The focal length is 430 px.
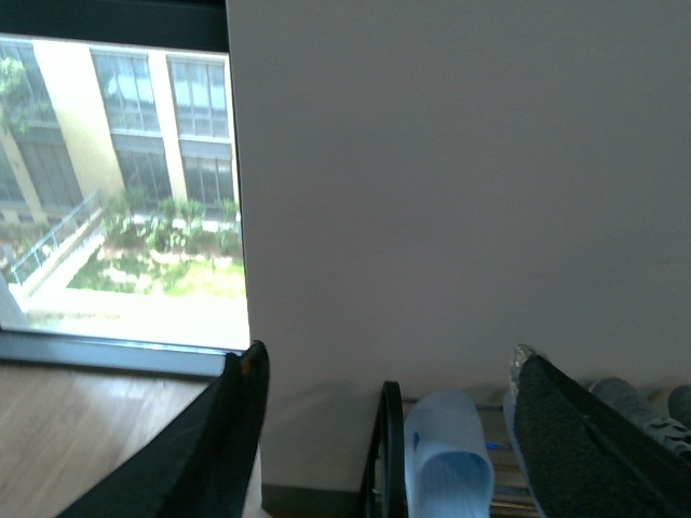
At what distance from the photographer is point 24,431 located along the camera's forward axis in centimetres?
102.0

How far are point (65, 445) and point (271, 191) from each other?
3.037 feet

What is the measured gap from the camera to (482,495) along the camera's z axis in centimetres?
50.7

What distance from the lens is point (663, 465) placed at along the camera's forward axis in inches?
2.54

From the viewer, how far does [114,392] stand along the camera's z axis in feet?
3.721

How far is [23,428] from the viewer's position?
1026mm

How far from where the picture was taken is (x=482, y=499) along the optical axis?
50.6cm

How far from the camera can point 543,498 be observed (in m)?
0.079

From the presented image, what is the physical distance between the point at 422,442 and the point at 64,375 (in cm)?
109.1

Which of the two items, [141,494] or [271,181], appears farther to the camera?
[271,181]

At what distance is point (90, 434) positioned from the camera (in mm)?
1022

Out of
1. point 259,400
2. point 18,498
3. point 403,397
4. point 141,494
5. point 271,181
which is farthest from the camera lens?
point 18,498

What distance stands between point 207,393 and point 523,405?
6.3cm

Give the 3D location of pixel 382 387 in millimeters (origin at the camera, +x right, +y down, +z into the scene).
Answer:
(53, 175, 608)

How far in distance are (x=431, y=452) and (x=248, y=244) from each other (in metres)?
0.323

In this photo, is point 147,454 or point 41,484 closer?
point 147,454

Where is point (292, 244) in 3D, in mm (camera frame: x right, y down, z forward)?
(-61, -23, 500)

